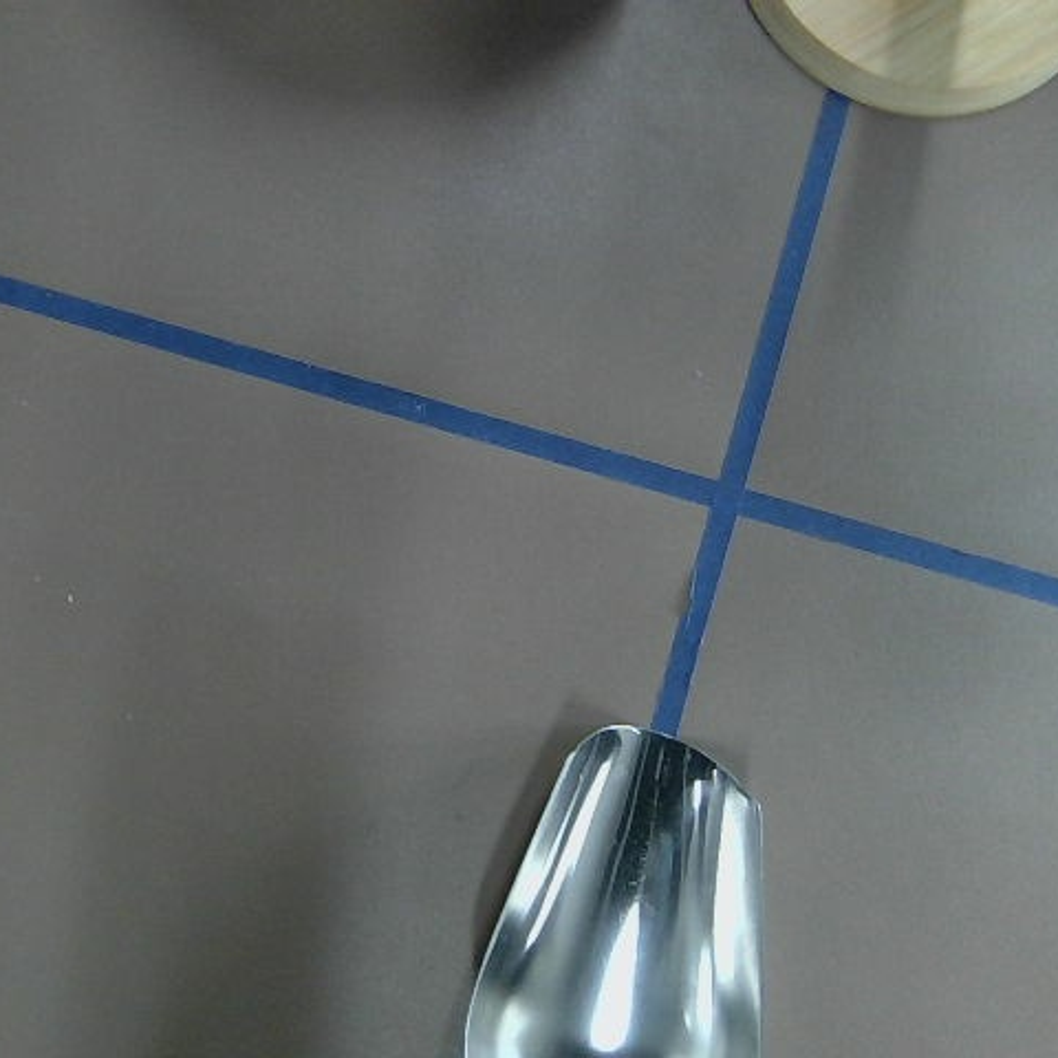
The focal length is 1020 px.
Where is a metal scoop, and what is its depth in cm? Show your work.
Pixel: (622, 948)
Edge pixels: (510, 891), (759, 891)
Size in the image = 759 - 510 = 249 px
Physical size ≈ 8.6 cm
Depth = focal length · physical size / size in the image = 1020 · 8.6 / 249 = 35.2 cm
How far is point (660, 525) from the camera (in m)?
0.371
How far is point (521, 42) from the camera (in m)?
0.380
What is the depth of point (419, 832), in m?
0.364
